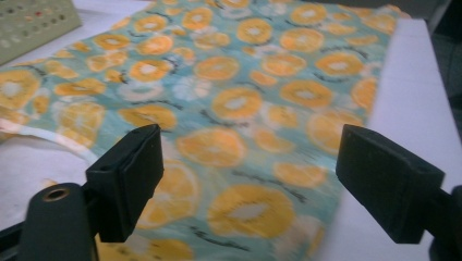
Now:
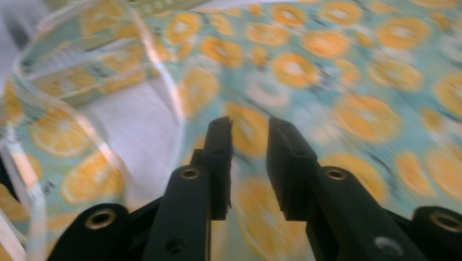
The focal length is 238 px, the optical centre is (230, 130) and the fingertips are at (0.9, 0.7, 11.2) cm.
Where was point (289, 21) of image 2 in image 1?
[116, 45]
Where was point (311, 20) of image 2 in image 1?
[132, 37]
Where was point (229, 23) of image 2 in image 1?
[66, 66]
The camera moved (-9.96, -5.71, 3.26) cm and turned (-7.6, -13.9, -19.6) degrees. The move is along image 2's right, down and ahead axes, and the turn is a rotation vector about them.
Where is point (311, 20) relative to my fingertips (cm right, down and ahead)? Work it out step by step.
In image 1: (132, 37)
Lens distortion: small
Corrected for the turn = (132, 37) rotated by (7.6, 13.9, 19.6) degrees = (231, -14)
Parallax in x = 231 - 311 = -80 px
Pixels from centre = 231 - 230 = 1 px
Depth = (focal length * move right - pixels from centre * move ahead) / parallax = (238 * (-9.96) - 1 * 3.26) / (-80) = (-2370.48 - 3.26) / (-80) = -2373.74 / (-80) = 29.7 cm
Right of the camera ≈ 10.1 cm
Down from the camera ≈ -13.9 cm
From the fingertips = (right, down, depth) - fingertips = (10.1, -13.9, 29.7) - (0.9, 0.7, 11.2) = (9.2, -14.6, 18.5) cm
Between the fingers? no
